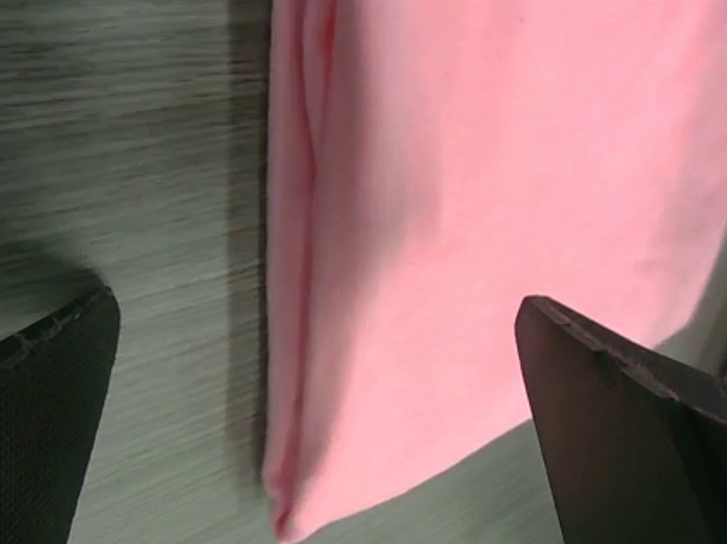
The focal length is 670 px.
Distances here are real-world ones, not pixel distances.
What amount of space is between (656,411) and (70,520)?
101mm

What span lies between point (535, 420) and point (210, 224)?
8.4 cm

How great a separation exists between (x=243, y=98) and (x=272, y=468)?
0.385ft

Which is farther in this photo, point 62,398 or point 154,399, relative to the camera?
point 154,399

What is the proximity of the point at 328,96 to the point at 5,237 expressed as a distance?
2.84 inches

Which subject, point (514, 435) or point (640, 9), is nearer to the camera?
point (640, 9)

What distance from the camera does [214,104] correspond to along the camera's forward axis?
0.142 m

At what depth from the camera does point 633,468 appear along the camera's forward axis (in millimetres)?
98

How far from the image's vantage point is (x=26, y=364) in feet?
0.331

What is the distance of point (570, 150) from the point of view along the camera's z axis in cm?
20.7

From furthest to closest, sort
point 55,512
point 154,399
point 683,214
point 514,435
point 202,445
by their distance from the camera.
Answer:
point 514,435 → point 683,214 → point 202,445 → point 154,399 → point 55,512

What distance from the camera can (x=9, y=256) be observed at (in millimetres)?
130

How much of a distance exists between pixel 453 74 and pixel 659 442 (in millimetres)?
97

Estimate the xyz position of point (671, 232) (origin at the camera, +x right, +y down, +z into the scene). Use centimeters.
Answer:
(12.4, -1.6, 27.3)

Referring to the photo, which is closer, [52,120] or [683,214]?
[52,120]

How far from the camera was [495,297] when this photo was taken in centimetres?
21.3

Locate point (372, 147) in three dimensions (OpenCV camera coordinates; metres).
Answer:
(0.002, -0.028, 0.149)

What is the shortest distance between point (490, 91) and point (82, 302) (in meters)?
0.109

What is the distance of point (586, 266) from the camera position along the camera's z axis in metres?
0.242

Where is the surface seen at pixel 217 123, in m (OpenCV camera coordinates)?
(-0.032, -0.033, 0.145)

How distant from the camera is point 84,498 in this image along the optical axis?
0.577 feet

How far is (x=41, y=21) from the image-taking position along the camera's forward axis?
112 mm

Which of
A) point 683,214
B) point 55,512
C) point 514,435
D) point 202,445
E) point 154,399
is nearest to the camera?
point 55,512
